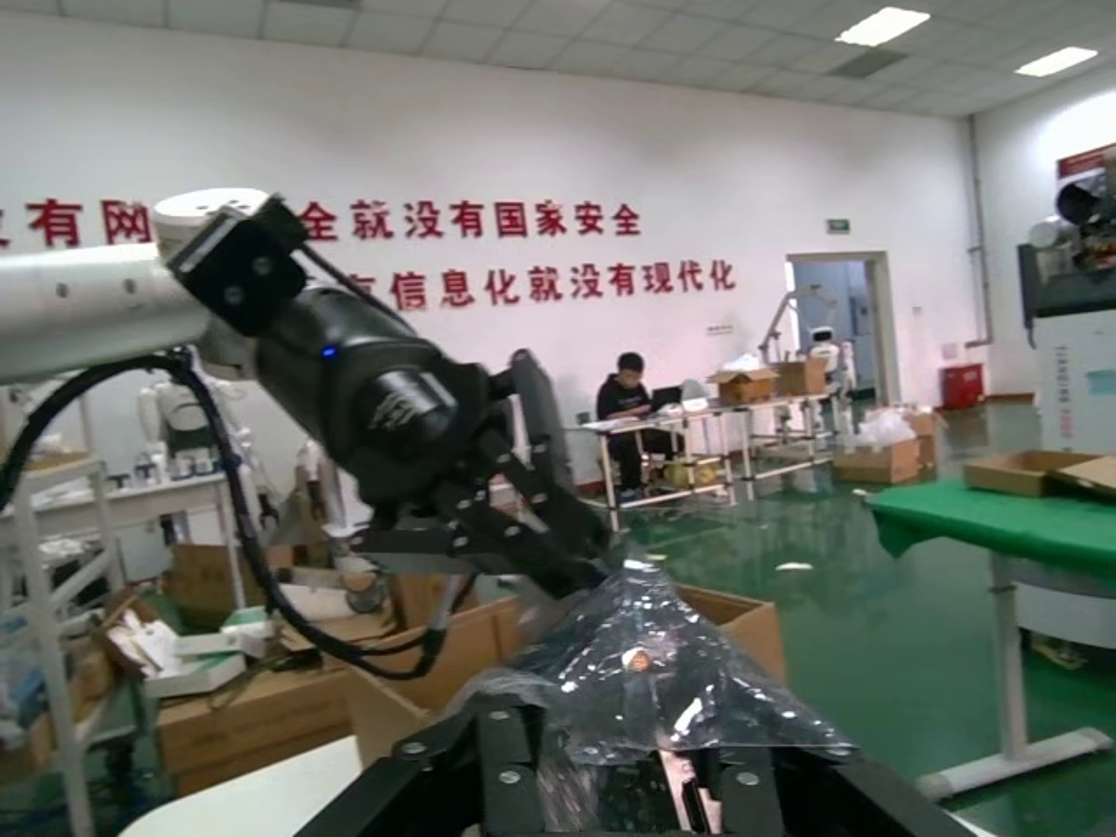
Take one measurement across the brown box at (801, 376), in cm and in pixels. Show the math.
True size ≈ 33.0 cm
Opposite edges: (778, 376), (823, 376)
Size in pixels = 823 − 778 = 45 px
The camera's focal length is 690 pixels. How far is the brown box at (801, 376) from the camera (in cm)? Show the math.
Distance from the camera = focal length × true size ÷ size in pixels = 690 × 33.0 ÷ 45 = 506.0 cm
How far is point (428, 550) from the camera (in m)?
0.292
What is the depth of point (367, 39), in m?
4.659
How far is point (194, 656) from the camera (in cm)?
197.1
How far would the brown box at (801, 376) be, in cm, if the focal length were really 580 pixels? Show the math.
Distance from the camera = focal length × true size ÷ size in pixels = 580 × 33.0 ÷ 45 = 425.3 cm
